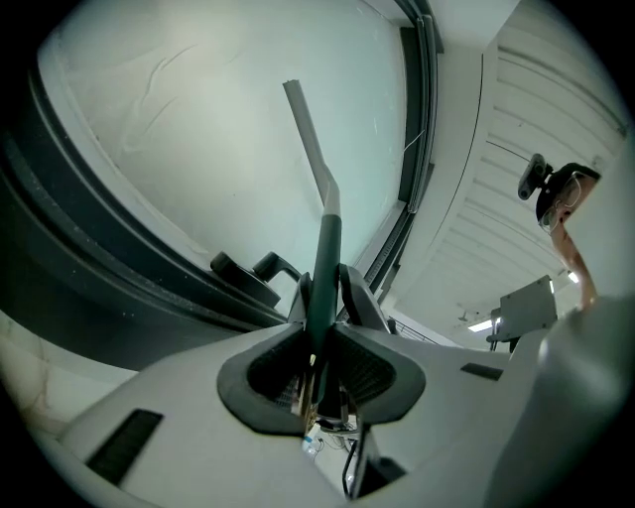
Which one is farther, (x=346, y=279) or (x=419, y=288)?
(x=419, y=288)

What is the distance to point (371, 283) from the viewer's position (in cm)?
55.3

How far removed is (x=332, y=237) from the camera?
13.1 cm

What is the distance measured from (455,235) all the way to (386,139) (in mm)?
1848

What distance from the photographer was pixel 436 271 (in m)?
2.013

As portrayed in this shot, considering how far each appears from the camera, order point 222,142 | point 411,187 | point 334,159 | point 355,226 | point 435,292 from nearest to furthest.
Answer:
point 222,142 < point 334,159 < point 355,226 < point 411,187 < point 435,292

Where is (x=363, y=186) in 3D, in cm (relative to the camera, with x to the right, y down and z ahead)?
(12.7, -18.7, 38.7)

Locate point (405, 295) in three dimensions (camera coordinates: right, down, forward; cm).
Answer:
(186.0, 89.9, 287.2)

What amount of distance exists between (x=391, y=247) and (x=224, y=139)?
2.131 feet

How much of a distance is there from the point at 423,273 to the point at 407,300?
1.114m

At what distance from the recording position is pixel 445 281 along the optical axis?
6.567 feet

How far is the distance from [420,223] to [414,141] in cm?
130.0

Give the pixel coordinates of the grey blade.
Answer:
(305, 135)

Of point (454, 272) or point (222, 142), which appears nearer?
point (222, 142)

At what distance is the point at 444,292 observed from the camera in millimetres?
2173

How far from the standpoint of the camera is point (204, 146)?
100 millimetres

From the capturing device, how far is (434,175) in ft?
3.385

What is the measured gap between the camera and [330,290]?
0.112 meters

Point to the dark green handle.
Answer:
(323, 268)
